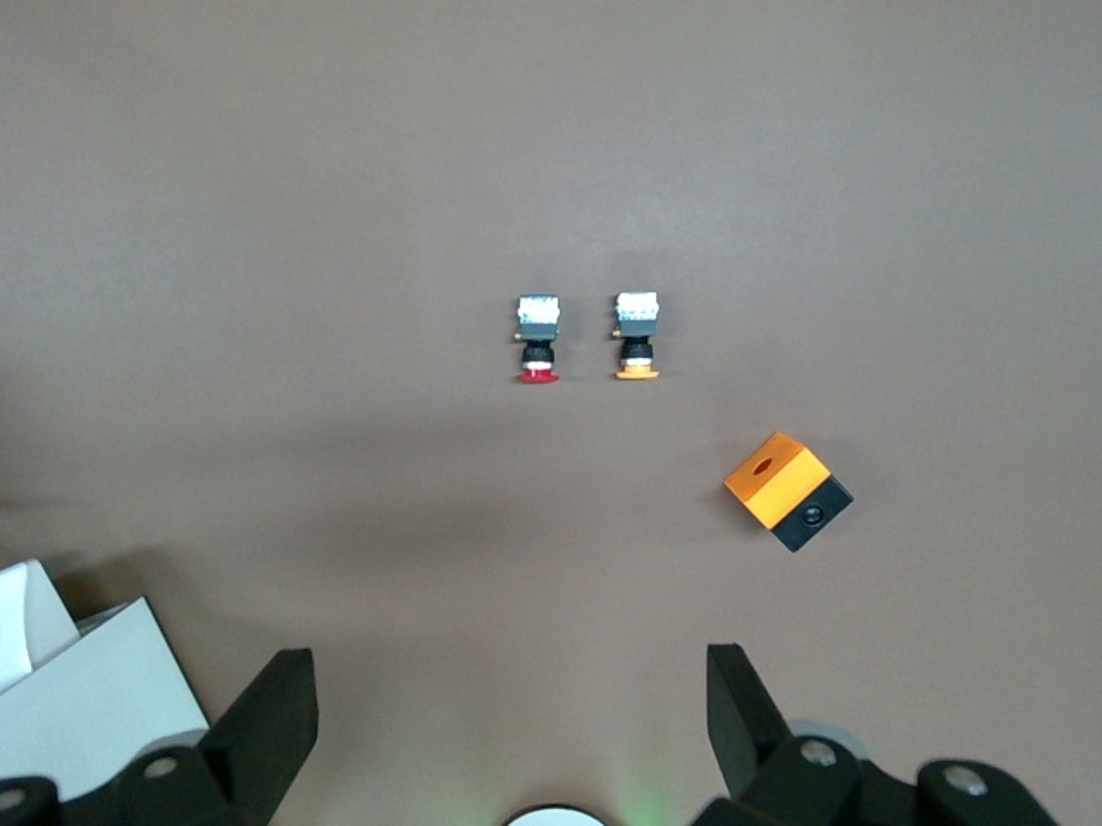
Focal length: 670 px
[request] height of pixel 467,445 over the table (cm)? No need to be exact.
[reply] ~0 cm.
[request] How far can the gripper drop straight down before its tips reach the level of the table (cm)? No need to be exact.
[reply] ~47 cm.
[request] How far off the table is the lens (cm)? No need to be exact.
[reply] ~62 cm.
